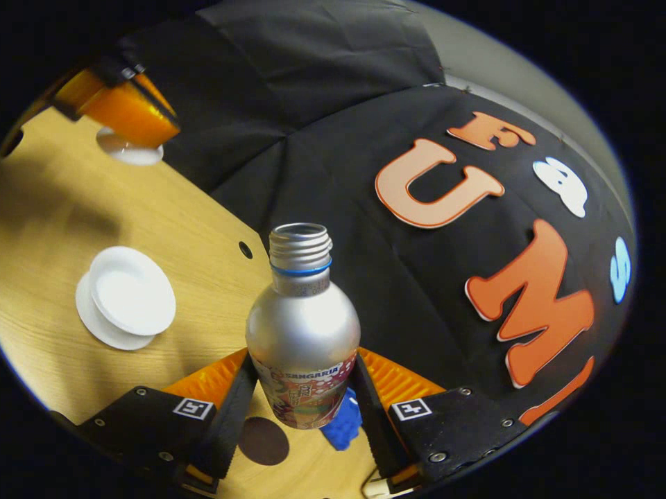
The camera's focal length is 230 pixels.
> Can you tell how far the spot at [439, 215] is from the camera?
0.424 m.
> From the camera's viewpoint, is the spot at [313, 292] closer in than the spot at [467, 243]?
Yes.
> How far away does the spot at [345, 197] sit from the point where this was shot?
0.475 m.
> What's the spatial distance between the spot at [477, 209] and the spot at [345, 197]?
0.305 m.
> Give the depth of the spot at [352, 291] relative to the camera.
0.486 m.
> the depth at the spot at [338, 274]?
0.497 m.
